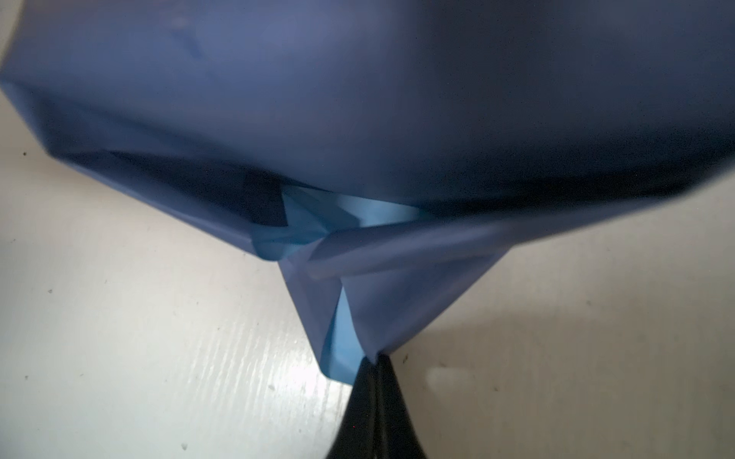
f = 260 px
> depth check: point x=211, y=336 vs point x=582, y=440, which is farther
Reply in plain English.
Point x=211, y=336 is more distant.
> Depth to point x=140, y=252, please. Reply in plain English.
It's roughly 13.5 centimetres from the lens.
> Estimate the distance between the camera and point x=569, y=264. Reply in plain English.
Point x=569, y=264 sits about 8.9 centimetres away.
> What's the distance to point x=252, y=443 from the camera position? Reply in plain English.
10.4 centimetres from the camera.
> Estimate the distance between the camera and point x=478, y=397. Reply in plain English.
I'd estimate 8.8 centimetres.
